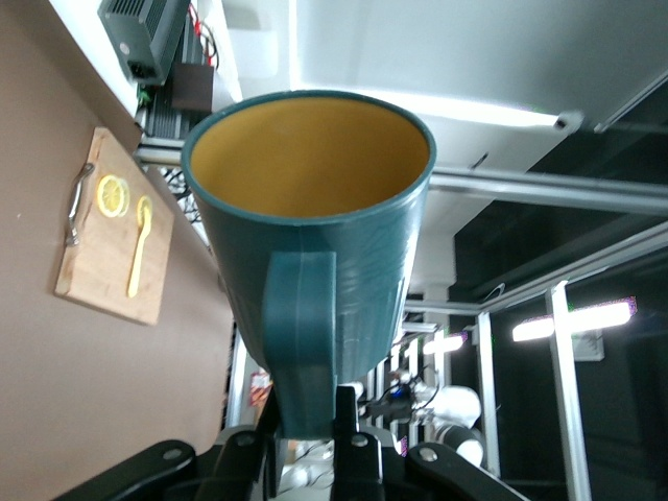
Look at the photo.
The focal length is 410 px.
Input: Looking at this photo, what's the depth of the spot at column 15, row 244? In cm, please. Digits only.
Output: 42
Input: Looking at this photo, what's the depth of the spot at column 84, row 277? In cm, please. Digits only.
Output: 53
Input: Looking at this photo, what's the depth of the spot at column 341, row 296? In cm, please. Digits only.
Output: 12
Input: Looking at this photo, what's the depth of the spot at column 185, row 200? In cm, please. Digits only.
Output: 100
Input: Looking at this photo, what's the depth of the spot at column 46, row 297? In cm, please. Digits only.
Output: 48
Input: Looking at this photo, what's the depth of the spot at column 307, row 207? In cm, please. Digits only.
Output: 18
